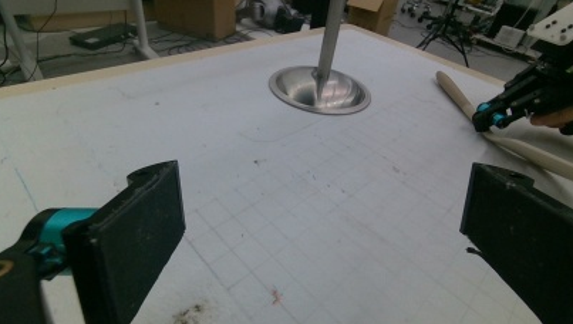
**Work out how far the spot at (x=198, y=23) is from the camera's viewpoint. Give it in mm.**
2197 millimeters

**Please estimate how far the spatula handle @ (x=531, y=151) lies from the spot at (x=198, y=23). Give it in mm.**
2278 millimeters

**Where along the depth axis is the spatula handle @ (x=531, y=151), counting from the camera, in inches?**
13.9 inches

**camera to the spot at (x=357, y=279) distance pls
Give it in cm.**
22.2 centimeters

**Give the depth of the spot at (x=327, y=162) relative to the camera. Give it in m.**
0.322 meters

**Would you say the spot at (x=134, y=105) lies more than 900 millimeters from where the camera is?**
no

